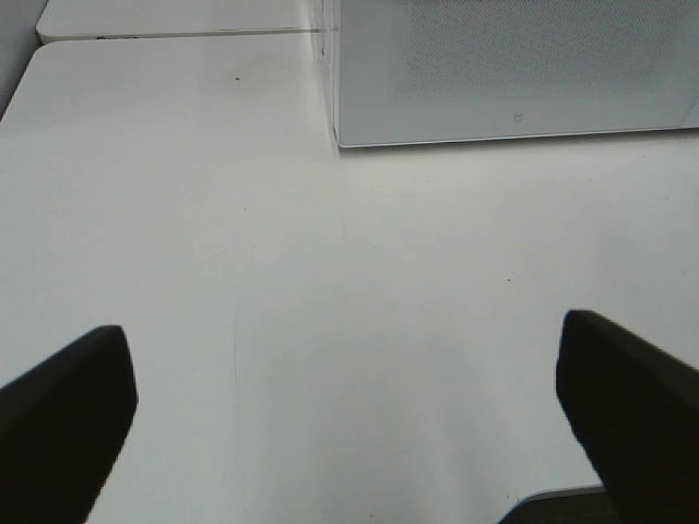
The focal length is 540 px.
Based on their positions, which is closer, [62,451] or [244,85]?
[62,451]

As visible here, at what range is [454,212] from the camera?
1.665 feet

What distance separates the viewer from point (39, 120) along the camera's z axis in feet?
1.926

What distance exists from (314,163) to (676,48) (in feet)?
1.167

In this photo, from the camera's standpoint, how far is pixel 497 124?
550 mm

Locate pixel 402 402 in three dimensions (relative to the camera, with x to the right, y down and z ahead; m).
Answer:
(0.039, 0.117, 0.385)

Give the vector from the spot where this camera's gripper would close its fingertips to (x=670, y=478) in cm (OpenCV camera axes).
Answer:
(5.1, 0.6, -3.5)

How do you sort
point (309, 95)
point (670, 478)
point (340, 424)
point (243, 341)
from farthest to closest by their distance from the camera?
point (309, 95) → point (243, 341) → point (340, 424) → point (670, 478)

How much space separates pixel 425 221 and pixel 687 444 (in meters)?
0.422

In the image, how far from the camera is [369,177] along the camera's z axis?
538mm

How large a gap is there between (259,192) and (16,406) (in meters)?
0.443

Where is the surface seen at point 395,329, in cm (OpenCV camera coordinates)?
(3.8, 7.2, 42.4)

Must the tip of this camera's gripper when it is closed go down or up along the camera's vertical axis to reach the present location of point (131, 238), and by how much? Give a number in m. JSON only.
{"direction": "up", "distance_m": 0.031}

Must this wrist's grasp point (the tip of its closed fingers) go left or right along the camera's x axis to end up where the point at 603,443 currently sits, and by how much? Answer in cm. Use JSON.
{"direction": "right", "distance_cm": 5.0}

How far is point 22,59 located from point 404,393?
24.26 inches

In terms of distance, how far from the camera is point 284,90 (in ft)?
2.077

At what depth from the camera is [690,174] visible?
21.55 inches

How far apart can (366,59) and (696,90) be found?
33.7 centimetres

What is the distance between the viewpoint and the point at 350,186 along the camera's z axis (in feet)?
1.733

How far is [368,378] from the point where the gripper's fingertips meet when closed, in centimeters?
28.5

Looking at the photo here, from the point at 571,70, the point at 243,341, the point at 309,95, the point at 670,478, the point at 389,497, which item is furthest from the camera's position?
the point at 309,95

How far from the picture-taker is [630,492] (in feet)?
0.319

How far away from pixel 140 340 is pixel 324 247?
0.548 ft

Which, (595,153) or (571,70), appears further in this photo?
(595,153)

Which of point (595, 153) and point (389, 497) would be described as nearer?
point (389, 497)

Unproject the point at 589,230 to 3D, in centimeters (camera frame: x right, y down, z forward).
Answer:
(22.0, -0.7, 49.4)

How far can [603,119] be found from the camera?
559 millimetres
